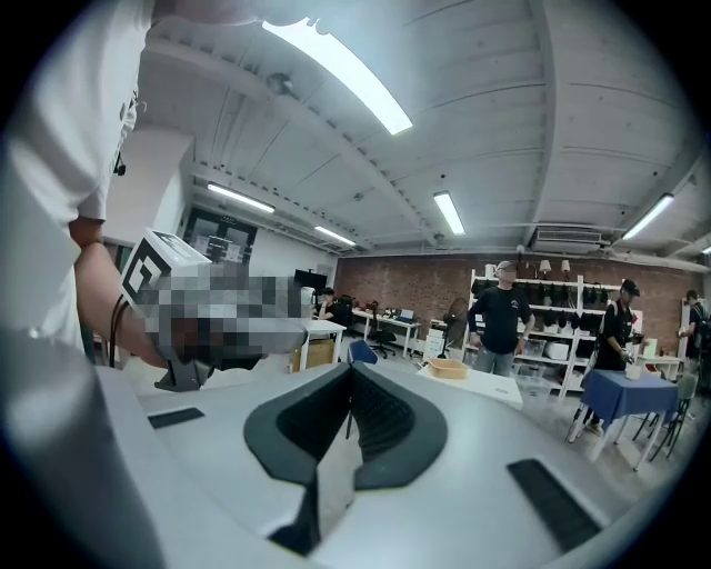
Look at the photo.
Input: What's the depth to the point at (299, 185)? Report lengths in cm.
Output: Its depth is about 270.4 cm.
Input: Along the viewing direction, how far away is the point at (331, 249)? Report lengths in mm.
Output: Estimated at 5883 mm.
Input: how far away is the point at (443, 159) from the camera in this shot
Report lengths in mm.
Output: Somewhere near 1640 mm.
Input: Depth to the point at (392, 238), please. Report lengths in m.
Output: Roughly 4.683 m from the viewpoint.
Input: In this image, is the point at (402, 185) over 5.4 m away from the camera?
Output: no
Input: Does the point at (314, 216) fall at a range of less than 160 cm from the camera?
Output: no
